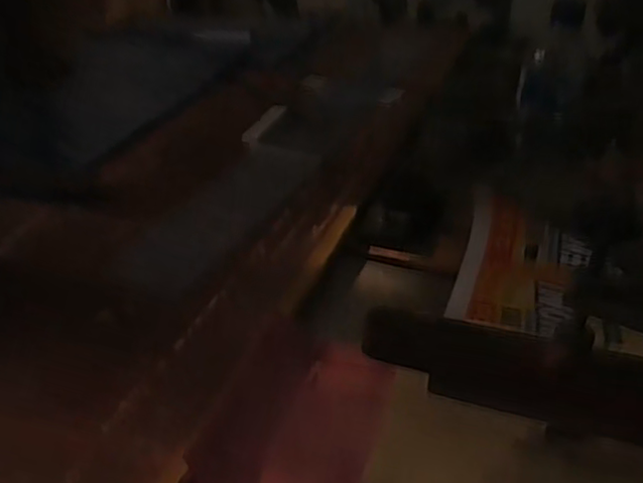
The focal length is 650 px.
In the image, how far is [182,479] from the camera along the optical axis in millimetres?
435

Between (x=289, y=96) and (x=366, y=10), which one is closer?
(x=289, y=96)

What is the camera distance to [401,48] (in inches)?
71.25

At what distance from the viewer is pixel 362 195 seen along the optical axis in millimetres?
754

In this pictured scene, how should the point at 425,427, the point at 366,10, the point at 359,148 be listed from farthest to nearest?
the point at 366,10, the point at 359,148, the point at 425,427

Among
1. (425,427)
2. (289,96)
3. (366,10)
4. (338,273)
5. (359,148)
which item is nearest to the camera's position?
(425,427)

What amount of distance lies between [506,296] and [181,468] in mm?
343

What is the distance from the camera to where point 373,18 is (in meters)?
1.82

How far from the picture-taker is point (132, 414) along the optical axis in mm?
489

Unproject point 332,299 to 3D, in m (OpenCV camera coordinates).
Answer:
(0.010, 0.055, 0.612)

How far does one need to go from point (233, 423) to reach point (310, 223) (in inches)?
11.22

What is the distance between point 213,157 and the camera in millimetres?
846

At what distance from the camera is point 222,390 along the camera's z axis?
50.3 cm

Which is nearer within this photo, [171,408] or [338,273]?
[171,408]

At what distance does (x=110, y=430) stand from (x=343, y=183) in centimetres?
41.5

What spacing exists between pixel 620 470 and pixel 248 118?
2.233 ft

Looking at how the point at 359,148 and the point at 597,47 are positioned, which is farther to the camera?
the point at 597,47

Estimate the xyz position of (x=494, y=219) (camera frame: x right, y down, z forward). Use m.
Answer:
(0.179, -0.023, 0.677)

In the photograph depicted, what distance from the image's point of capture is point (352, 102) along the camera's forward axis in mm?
1011

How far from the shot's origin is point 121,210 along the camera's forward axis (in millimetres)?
729

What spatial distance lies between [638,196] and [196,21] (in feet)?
5.27

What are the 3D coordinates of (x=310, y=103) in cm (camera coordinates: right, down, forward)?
(-1.6, -20.9, 100.1)

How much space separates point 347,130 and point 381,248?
0.28m
